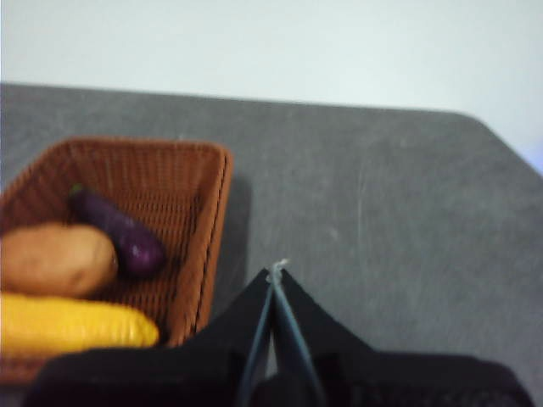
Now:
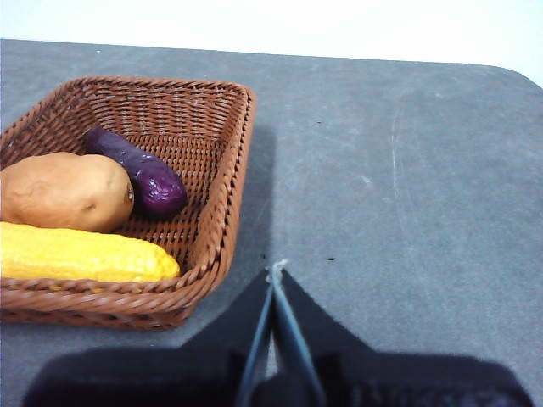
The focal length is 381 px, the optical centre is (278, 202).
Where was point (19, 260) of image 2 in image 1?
[14, 333]
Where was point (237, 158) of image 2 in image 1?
[214, 222]
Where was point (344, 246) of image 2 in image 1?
hidden
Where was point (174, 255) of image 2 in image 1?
[154, 316]
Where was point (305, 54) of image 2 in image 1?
[281, 100]
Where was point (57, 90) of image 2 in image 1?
[45, 153]
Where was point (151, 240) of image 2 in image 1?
[134, 300]
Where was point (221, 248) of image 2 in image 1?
[196, 321]
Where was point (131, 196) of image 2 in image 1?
[116, 261]
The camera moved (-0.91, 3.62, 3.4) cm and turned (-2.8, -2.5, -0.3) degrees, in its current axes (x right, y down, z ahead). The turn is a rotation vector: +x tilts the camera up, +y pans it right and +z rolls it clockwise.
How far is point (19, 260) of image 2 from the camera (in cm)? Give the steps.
Same point in image 1: (14, 333)
Lens distortion: small
Corrected for the turn = (14, 333) rotated by (2.8, 2.5, 0.3) degrees = (41, 308)
Shift in y = 308 - 260 = 48 px
Pixels from centre = 308 - 202 = 106 px
Depth = (focal length * move down - pixels from centre * move ahead) / shift = (381 * 3.62 - 106 * 3.4) / 48 = (1379.22 - 360.4) / 48 = 1018.82 / 48 = 21.2 cm
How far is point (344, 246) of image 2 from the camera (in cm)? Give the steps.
Same point in image 1: hidden, so can't triangulate
Estimated depth ≈ 30.8 cm
